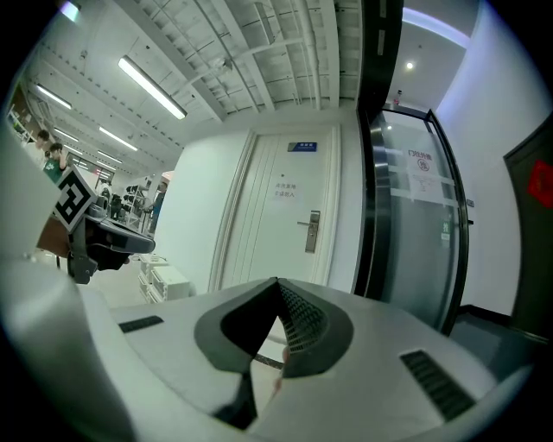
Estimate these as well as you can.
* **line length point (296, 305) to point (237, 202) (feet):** 4.2
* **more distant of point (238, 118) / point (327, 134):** point (238, 118)
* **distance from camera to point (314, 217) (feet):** 3.4
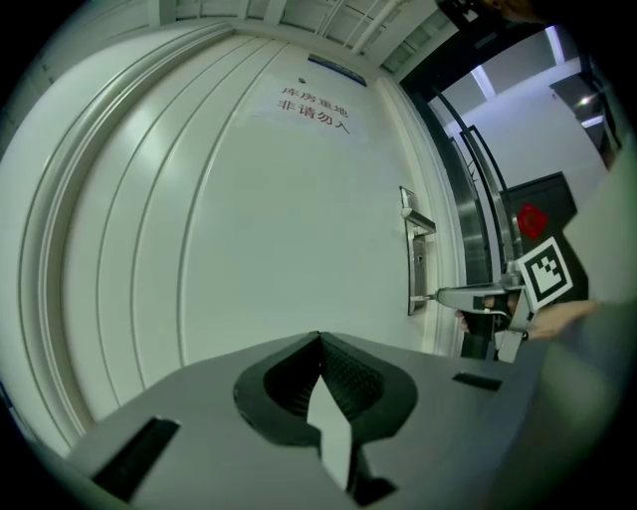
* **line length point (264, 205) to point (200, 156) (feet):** 0.5
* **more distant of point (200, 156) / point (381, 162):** point (381, 162)
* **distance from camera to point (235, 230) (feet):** 0.6
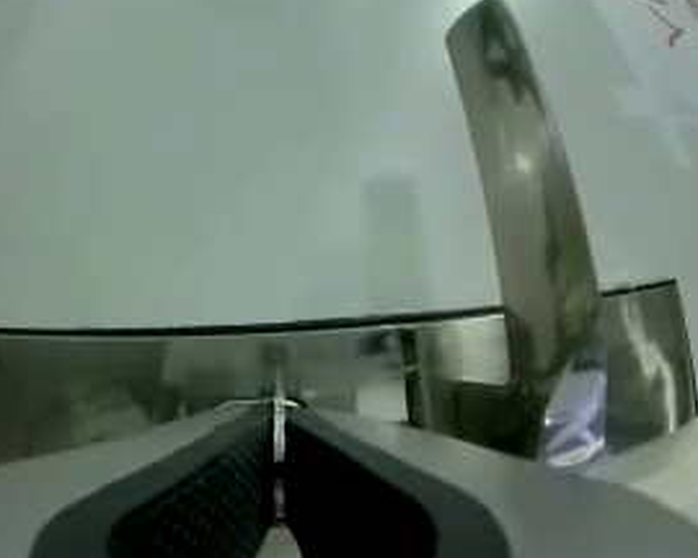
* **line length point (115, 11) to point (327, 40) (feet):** 0.4
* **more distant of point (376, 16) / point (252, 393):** point (376, 16)
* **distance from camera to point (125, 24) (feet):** 0.5
